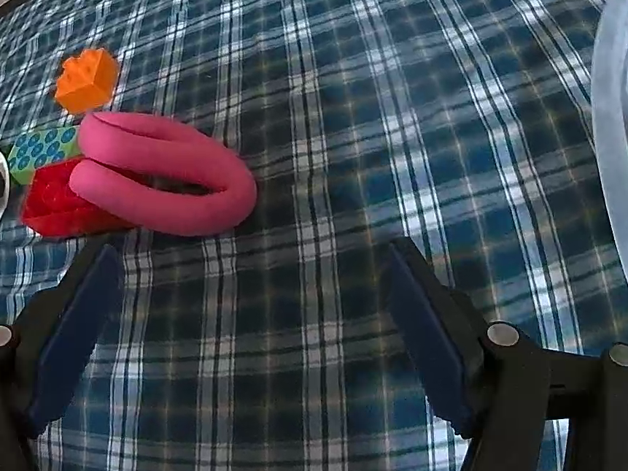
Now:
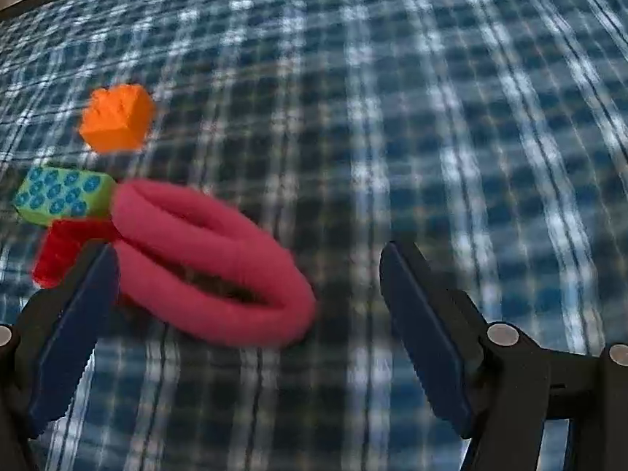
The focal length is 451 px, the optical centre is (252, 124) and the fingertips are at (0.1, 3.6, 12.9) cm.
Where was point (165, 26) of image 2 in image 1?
[124, 0]
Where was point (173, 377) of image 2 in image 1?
[147, 282]
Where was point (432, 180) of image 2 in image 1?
[359, 76]
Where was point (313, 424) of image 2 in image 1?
[271, 300]
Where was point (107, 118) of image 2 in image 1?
[77, 80]
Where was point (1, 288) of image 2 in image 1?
[0, 245]
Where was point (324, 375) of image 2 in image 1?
[277, 255]
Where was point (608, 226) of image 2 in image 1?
[532, 89]
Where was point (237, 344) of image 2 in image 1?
[199, 237]
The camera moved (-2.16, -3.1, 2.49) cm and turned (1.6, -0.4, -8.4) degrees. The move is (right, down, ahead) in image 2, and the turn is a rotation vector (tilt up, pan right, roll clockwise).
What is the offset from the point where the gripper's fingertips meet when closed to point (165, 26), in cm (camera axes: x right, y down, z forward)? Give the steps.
In image 1: (124, 0)
Lens distortion: too large to triangulate
Depth by eye ≈ 31.4 cm
Right of the camera ≈ -6.2 cm
Down from the camera ≈ -7.0 cm
From the fingertips = (right, down, depth) − fingertips = (-6.2, -7.0, 31.4) − (0.1, 3.6, 12.9) = (-6.3, -10.6, 18.5) cm
Would closing now pinch that exact spot? no
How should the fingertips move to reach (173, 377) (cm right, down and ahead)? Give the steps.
In image 1: (147, 282)
Lens distortion: too large to triangulate
Depth by eye ≈ 14.6 cm
Right of the camera ≈ -2.9 cm
Down from the camera ≈ 9.3 cm
From the fingertips = (right, down, depth) − fingertips = (-2.9, 9.3, 14.6) − (0.1, 3.6, 12.9) = (-3.0, 5.7, 1.7) cm
Would closing now pinch that exact spot? no
